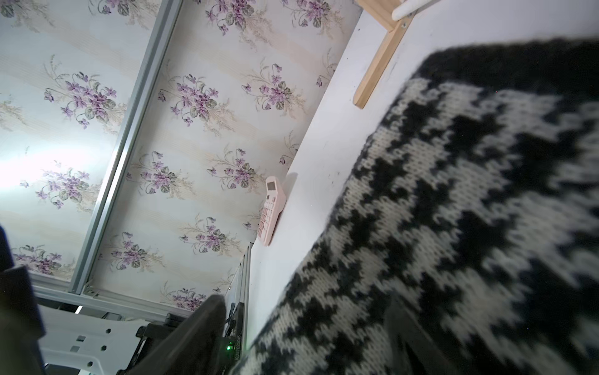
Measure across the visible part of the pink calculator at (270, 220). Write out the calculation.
True size: about 13.6 cm
Edge pixels: (266, 245), (277, 179)
Size in the image = sqrt((277 - 266)^2 + (245 - 179)^2) = 67 px
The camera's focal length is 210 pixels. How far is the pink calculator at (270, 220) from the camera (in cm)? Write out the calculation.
Depth = focal length * true size / size in the image = 210 * 13.6 / 67 = 42.6 cm
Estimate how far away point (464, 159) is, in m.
0.07
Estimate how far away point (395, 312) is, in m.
0.08
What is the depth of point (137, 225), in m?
0.58
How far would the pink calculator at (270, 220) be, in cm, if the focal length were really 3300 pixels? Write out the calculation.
Depth = focal length * true size / size in the image = 3300 * 13.6 / 67 = 669.9 cm
